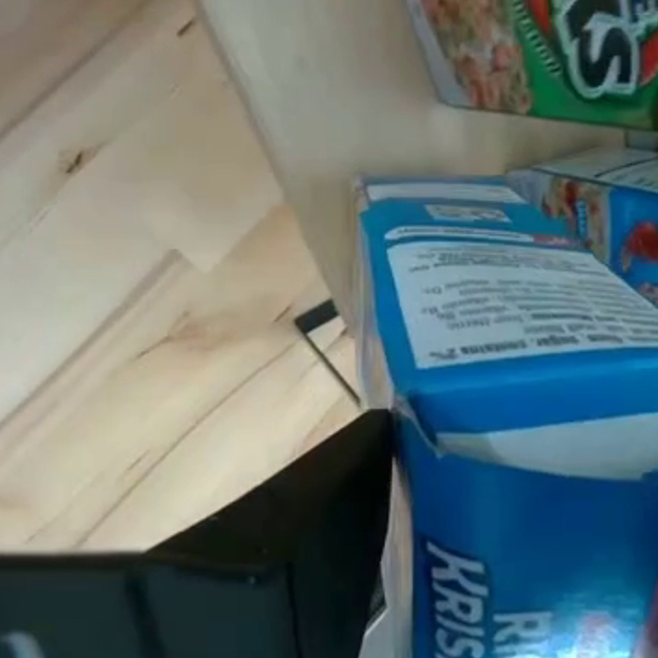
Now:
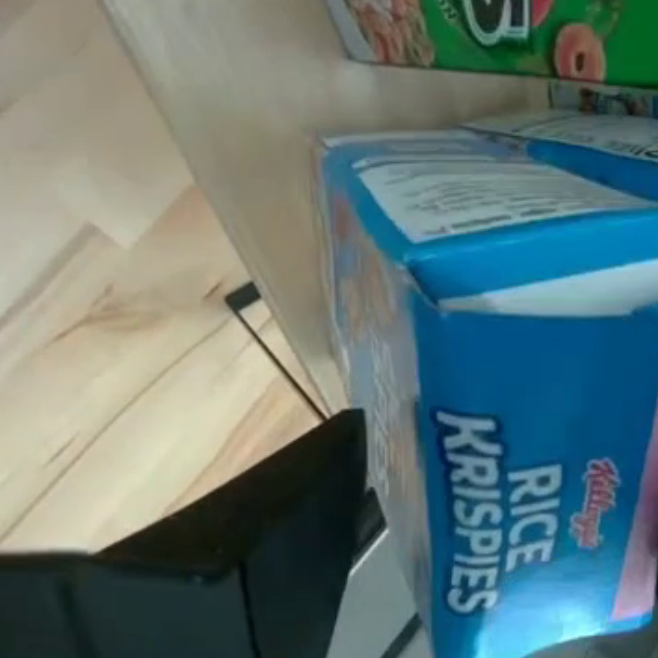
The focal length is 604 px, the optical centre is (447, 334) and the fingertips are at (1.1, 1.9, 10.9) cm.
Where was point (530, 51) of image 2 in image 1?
[635, 105]
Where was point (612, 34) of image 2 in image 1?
out of view
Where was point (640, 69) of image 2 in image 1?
out of view
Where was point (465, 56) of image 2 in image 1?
[564, 107]
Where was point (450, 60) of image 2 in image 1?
[548, 109]
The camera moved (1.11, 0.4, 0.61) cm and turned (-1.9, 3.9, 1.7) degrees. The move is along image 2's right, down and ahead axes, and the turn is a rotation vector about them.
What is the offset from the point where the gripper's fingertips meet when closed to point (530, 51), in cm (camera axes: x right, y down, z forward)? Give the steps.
Match in image 1: (635, 105)
Lens distortion: small
Without the rotation = (635, 105) rotated by (1.9, -3.9, -1.7) degrees = (586, 81)
Shift in x = 586 − 530 = 56 px
Pixels from centre = 586 − 447 = 139 px
Depth = (focal length × move right − pixels from centre × move ahead) / shift = (604 × 1.11 − 139 × 0.61) / 56 = (670.44 − 84.79) / 56 = 585.65 / 56 = 10.5 cm
Right of the camera = (x − centre x) × depth / focal length = (530 − 447) × 10.5 / 604 = 1.4 cm
Down from the camera = (y − centre y) × depth / focal length = (51 − 334) × 10.5 / 604 = -4.9 cm
From the fingertips = (right, down, depth) − fingertips = (1.4, -4.9, 10.5) − (1.1, 1.9, 10.9) = (0.3, -6.8, -0.4) cm
Would the fingertips close on that exact spot? no
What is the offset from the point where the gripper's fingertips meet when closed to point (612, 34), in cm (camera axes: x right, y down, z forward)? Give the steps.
Match in image 1: out of view, so can't triangulate
Depth ≈ 9.4 cm
Right of the camera = (x − centre x) × depth / focal length = (612 − 447) × 9.4 / 604 = 2.6 cm
Down from the camera = (y − centre y) × depth / focal length = (34 − 334) × 9.4 / 604 = -4.7 cm
From the fingertips = (right, down, depth) − fingertips = (2.6, -4.7, 9.4) − (1.1, 1.9, 10.9) = (1.5, -6.6, -1.5) cm
Would the fingertips close on that exact spot? no
